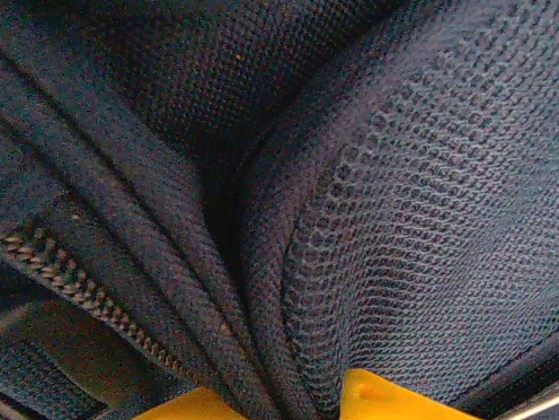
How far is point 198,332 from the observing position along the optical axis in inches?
2.62

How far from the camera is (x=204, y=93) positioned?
68 millimetres

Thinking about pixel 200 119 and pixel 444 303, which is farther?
pixel 444 303

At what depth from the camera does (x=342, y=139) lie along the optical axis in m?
0.064

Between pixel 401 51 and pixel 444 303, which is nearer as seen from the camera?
pixel 401 51

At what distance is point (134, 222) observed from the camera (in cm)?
6.2

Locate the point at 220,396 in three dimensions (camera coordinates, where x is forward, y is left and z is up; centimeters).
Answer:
(7.6, 1.0, -3.3)

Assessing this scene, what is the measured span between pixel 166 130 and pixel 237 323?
0.105ft

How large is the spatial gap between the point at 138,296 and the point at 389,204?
0.138 feet

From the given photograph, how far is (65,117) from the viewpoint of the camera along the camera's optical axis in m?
0.057

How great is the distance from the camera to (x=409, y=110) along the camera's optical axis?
65 mm

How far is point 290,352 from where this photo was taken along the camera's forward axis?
0.072 meters

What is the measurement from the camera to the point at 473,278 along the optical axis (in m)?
0.093

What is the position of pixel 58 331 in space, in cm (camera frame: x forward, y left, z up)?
(7.9, 3.9, -2.2)

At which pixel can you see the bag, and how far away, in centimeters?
(441, 184), 7.5 centimeters

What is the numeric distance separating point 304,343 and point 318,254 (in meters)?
0.015

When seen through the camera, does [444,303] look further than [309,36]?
Yes

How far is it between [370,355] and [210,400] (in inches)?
1.38
